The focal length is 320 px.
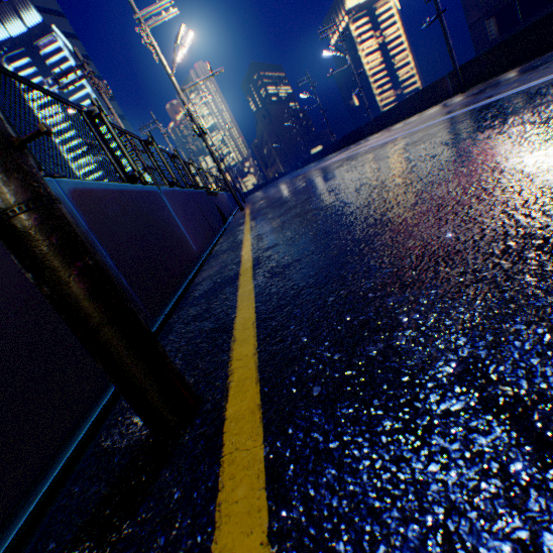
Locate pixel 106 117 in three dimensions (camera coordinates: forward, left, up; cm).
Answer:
(455, 233, 219)

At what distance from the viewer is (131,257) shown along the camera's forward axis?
2.99 metres

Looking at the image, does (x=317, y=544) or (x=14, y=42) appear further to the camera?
(x=14, y=42)

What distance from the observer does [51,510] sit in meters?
1.11

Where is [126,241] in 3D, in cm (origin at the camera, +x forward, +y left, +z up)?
(306, 139, 32)

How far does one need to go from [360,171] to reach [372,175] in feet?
5.00

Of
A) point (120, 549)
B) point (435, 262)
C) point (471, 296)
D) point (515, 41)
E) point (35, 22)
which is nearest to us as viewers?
point (120, 549)

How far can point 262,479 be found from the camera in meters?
0.80

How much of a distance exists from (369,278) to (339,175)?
6935 millimetres

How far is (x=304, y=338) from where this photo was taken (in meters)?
1.35

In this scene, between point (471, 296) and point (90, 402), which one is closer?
point (471, 296)

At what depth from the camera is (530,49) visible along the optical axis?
13054mm

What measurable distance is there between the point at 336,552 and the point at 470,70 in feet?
71.1

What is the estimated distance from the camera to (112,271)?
2547 millimetres

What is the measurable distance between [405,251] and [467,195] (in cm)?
72

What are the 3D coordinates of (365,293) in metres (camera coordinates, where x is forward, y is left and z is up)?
(1.45, -0.41, -0.08)

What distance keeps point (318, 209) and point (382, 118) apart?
1074 inches

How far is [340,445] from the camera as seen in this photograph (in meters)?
0.78

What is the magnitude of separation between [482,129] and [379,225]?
2.76m

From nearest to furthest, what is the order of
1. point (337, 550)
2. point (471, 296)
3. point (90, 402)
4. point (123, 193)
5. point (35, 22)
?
point (337, 550)
point (471, 296)
point (90, 402)
point (123, 193)
point (35, 22)

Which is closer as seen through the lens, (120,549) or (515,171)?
(120,549)

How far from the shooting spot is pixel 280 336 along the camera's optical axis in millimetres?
1475

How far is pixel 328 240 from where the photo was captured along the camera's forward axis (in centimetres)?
263
